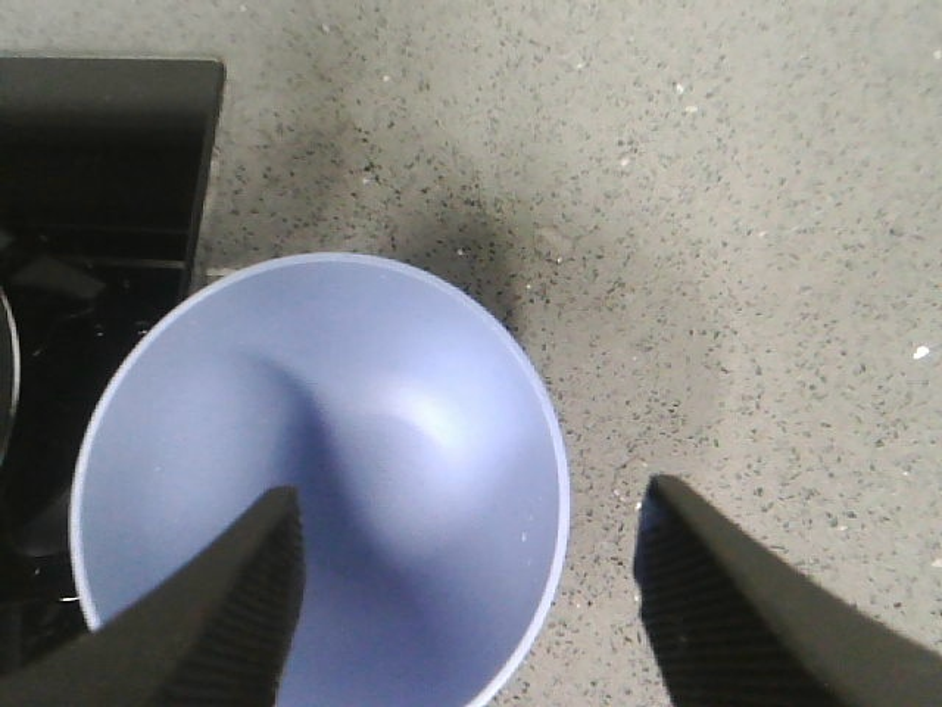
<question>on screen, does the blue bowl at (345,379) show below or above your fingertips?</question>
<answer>In the frame, the blue bowl at (345,379) is above the fingertips.</answer>
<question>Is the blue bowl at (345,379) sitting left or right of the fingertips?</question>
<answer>To reach the blue bowl at (345,379), the hand has to go left.</answer>
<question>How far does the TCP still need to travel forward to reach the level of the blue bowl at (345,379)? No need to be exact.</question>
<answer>The along-axis distance from the fingertips to the blue bowl at (345,379) works out to 144 millimeters.</answer>
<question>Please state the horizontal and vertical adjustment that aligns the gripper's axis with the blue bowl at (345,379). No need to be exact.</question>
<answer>Aligning the claw with the blue bowl at (345,379) in the end effector's frame takes 47 millimeters to the left and 36 millimeters down.</answer>
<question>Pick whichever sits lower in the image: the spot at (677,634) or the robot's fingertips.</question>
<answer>The spot at (677,634) is lower in the image.</answer>
